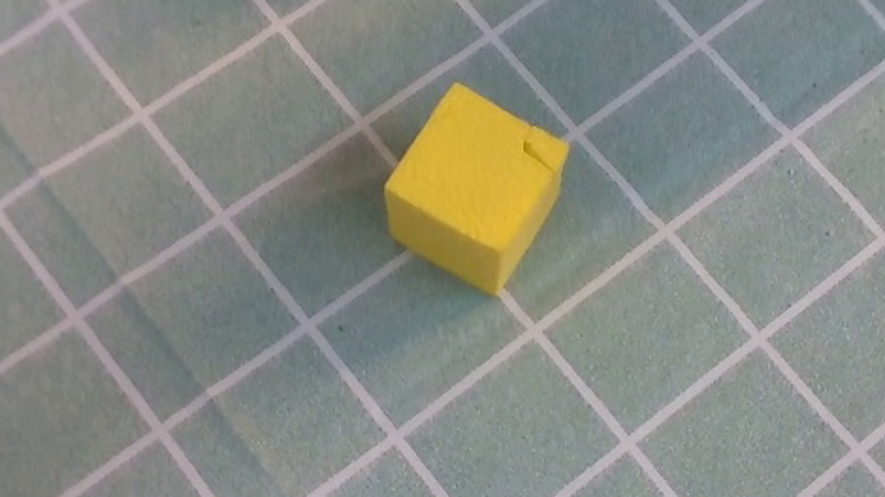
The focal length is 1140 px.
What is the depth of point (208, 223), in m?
0.334
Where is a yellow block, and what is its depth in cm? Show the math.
Location: (475, 185)
Edge pixels: (432, 260), (513, 117)
Span in the image = sqrt((513 - 432)^2 + (260 - 117)^2) = 164 px
True span ≈ 4.7 cm
Depth = focal length * true span / span in the image = 1140 * 4.7 / 164 = 32.7 cm
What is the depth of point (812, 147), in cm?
35.0
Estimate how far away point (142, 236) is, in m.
0.332
